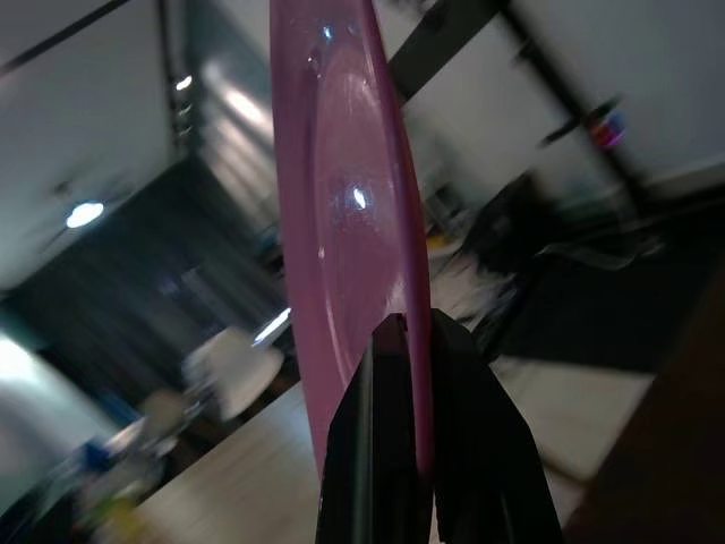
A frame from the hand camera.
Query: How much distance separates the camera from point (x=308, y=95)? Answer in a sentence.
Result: The camera sees point (x=308, y=95) at a depth of 176 mm.
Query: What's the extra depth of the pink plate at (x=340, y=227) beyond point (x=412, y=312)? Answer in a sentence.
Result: With point (x=412, y=312) set to zero depth, the pink plate at (x=340, y=227) sits at 95 mm.
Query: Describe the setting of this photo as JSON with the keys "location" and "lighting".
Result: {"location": "indoor room", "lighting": "dim, with some bright lights"}
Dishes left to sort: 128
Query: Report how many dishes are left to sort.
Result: 128 dishes
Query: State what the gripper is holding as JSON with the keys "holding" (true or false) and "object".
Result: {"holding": true, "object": "pink plate or shallow dish"}
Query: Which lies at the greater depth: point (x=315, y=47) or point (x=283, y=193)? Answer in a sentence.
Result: Looking at point (x=315, y=47) and point (x=283, y=193), the one further back is point (x=283, y=193).
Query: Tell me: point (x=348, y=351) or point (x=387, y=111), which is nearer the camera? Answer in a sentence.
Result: Between point (x=348, y=351) and point (x=387, y=111), the one that comes first in depth is point (x=387, y=111).
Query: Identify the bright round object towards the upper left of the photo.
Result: It is a light that is switched on.
